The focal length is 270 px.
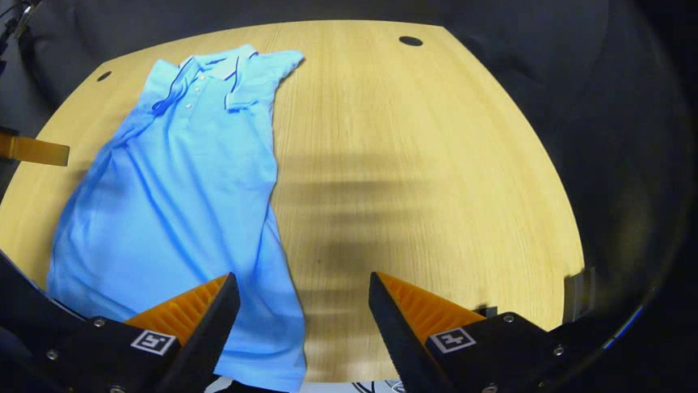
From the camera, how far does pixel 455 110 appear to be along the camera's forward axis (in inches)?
13.21

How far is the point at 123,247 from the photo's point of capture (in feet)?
0.646

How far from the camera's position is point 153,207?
0.223 meters

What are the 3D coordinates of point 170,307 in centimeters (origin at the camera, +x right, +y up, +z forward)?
(-7.9, -6.3, 8.9)

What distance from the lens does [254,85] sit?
12.79 inches

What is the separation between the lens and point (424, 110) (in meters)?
0.331

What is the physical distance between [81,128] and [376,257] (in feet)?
1.988

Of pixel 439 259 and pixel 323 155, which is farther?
pixel 323 155

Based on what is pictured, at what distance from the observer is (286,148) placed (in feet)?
0.942

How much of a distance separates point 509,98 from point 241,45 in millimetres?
562

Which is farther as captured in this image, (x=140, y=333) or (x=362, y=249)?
(x=362, y=249)

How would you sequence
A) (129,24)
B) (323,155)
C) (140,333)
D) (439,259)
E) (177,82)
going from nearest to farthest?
(140,333) → (439,259) → (323,155) → (177,82) → (129,24)

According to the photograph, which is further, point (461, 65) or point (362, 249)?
point (461, 65)

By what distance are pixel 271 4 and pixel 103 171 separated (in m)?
0.570

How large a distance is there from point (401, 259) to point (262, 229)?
0.132 meters

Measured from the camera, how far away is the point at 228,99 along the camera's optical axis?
30.1cm

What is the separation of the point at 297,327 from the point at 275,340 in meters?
0.022

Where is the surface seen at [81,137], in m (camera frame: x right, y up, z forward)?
(-0.502, 0.110, 0.279)

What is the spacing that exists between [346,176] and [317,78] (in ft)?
0.693

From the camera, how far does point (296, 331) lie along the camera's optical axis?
0.185 metres

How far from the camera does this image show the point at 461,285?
21.5 centimetres

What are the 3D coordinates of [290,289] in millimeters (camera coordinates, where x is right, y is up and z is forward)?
(-46, -91, 204)

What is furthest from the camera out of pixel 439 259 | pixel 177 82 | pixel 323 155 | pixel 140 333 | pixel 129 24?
pixel 129 24
